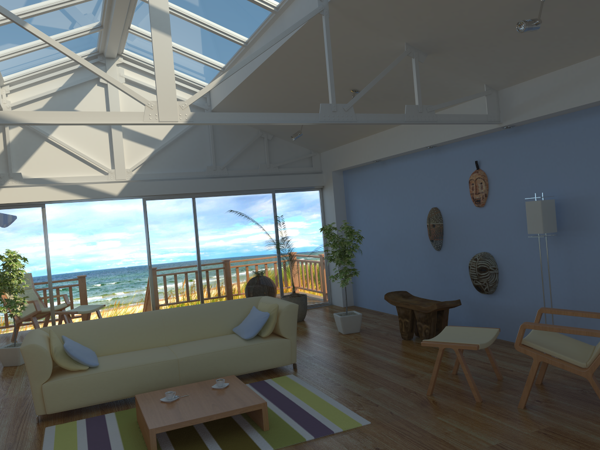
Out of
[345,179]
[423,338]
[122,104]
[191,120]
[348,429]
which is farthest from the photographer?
[345,179]

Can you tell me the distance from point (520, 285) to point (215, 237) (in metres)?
4.45

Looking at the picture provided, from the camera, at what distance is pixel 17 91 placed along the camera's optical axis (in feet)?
22.8

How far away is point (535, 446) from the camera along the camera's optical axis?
3.07 meters

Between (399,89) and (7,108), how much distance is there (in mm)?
5078

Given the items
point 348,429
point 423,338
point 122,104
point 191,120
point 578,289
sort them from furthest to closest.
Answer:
1. point 122,104
2. point 423,338
3. point 578,289
4. point 191,120
5. point 348,429

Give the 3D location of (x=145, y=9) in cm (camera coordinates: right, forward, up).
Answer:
(-178, 599, 248)

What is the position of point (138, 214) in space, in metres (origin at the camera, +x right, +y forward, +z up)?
(-4.29, 13.81, 0.29)

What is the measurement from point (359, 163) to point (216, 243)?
2.48 metres

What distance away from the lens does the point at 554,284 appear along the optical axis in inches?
193

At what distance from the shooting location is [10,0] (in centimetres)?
484

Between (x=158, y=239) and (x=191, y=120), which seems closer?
(x=191, y=120)

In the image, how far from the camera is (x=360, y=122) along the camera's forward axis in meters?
4.44

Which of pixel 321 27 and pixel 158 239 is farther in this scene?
pixel 158 239

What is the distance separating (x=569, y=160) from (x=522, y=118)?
57 cm

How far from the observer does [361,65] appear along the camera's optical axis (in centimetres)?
529

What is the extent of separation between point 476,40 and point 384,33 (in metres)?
0.78

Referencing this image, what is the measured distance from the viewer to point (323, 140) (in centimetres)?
798

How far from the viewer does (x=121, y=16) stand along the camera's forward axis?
600cm

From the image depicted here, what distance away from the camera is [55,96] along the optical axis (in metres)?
7.13

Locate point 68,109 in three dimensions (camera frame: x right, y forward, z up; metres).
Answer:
(-3.20, 7.20, 1.60)

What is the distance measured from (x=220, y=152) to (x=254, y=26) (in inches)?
105

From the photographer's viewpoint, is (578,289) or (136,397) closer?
(136,397)
